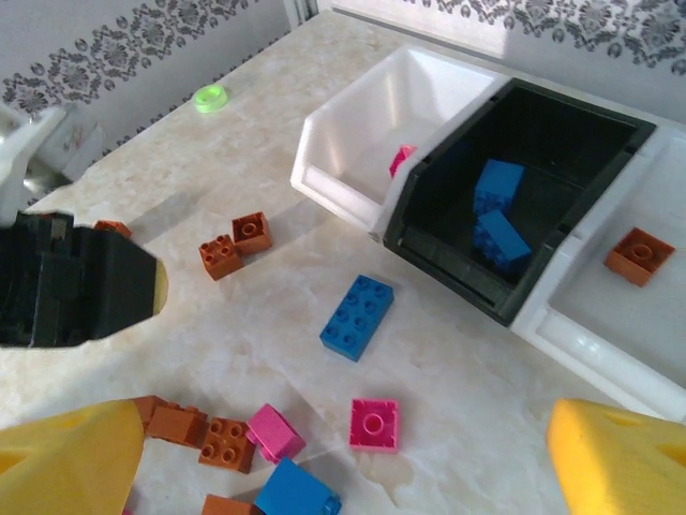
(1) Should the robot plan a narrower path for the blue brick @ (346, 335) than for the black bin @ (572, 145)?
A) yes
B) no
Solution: A
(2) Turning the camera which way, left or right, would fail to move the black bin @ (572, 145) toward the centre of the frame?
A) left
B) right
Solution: A
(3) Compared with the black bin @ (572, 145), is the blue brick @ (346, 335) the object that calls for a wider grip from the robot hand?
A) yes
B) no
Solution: B
